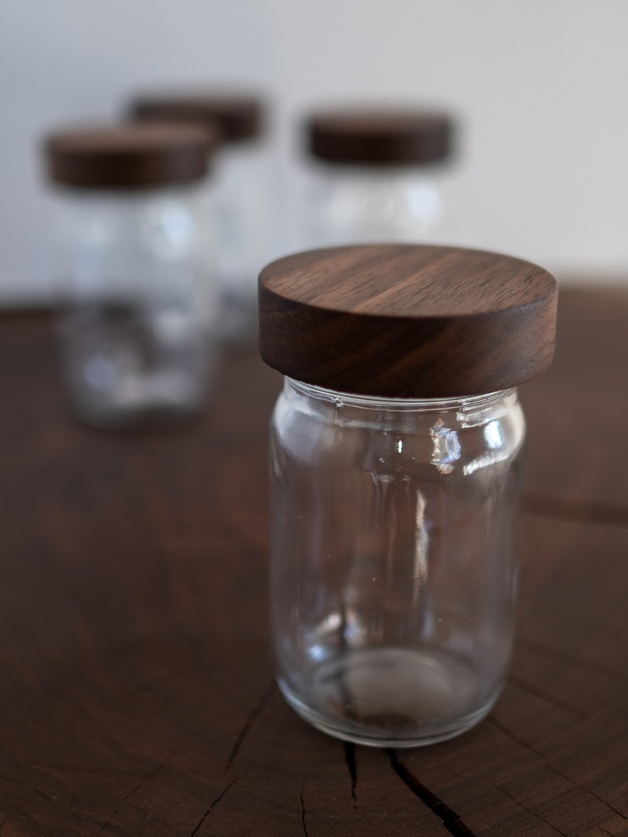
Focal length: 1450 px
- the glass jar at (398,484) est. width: 6.1 centimeters
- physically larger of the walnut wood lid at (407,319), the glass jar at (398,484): the glass jar
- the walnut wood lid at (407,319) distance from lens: 31.1 centimeters
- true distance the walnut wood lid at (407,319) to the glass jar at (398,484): 5.5 centimeters
